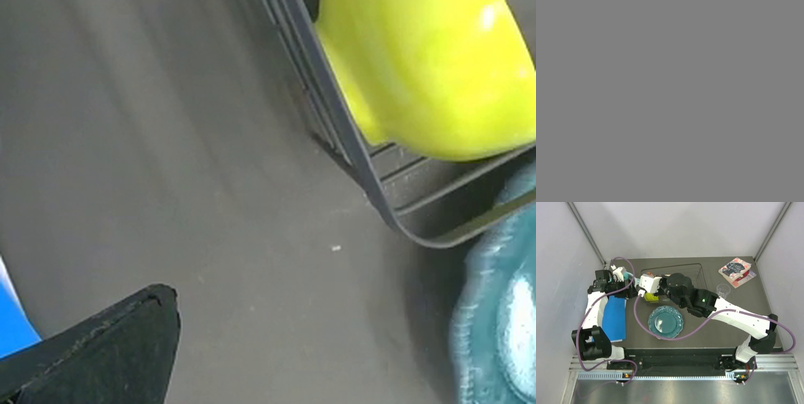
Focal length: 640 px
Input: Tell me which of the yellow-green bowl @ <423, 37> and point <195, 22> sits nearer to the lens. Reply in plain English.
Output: The yellow-green bowl @ <423, 37> is closest.
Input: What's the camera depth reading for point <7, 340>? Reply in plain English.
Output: I'd estimate 28.4 cm.
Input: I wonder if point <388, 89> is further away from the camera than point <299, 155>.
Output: no
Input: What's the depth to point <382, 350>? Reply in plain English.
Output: Around 33.3 cm.
